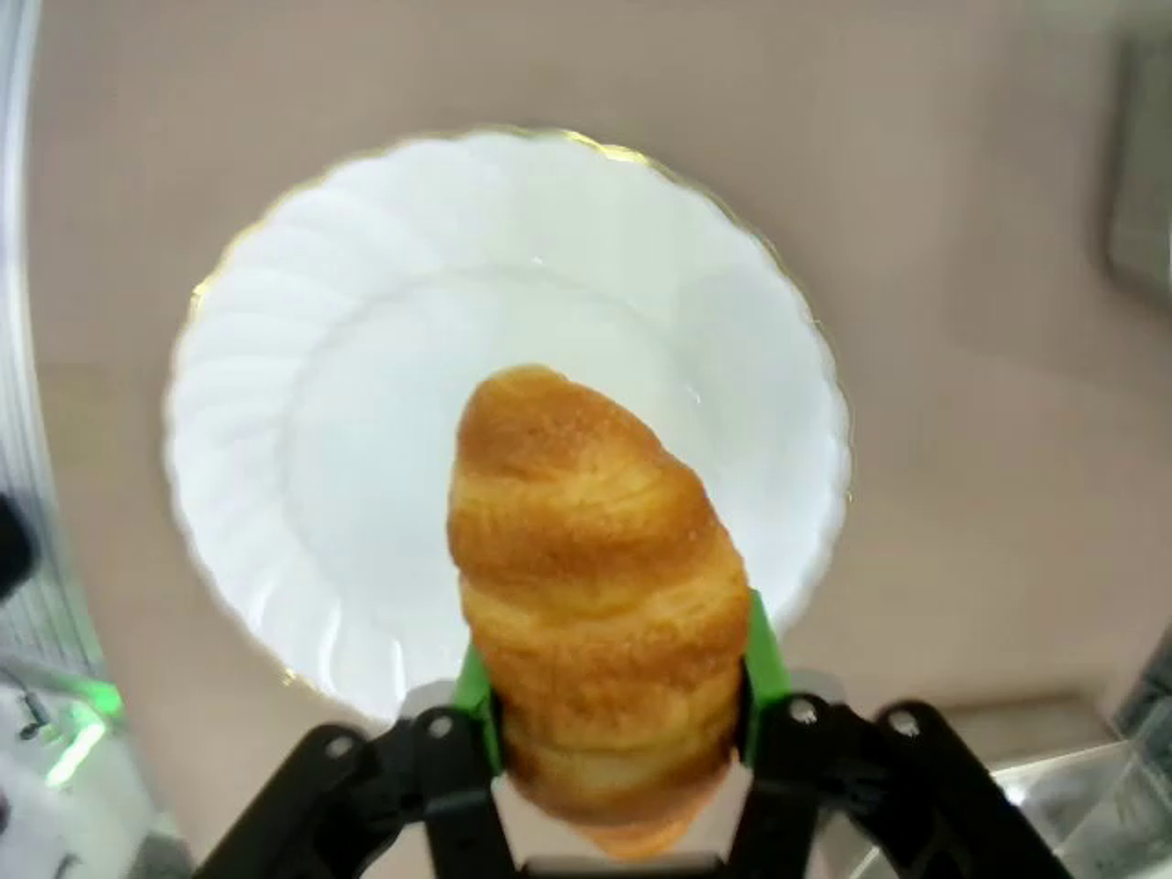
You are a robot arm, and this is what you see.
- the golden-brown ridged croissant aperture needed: 5cm.
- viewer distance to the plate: 17cm.
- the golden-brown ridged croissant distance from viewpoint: 11cm.
